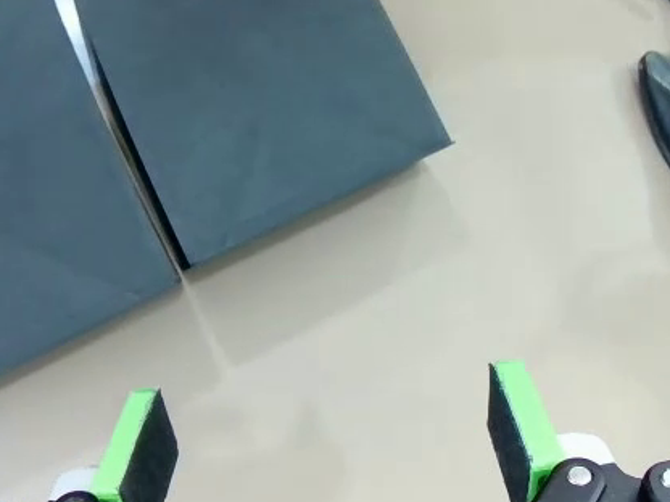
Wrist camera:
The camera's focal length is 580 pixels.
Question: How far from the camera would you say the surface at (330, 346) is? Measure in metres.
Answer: 0.427 m

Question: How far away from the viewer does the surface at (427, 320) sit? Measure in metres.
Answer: 0.445 m

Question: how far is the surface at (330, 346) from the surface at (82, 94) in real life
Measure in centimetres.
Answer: 25.1 cm

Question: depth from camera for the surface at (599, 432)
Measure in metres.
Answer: 0.438 m

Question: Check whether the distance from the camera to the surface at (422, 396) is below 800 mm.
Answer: yes

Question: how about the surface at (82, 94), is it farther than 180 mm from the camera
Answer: yes

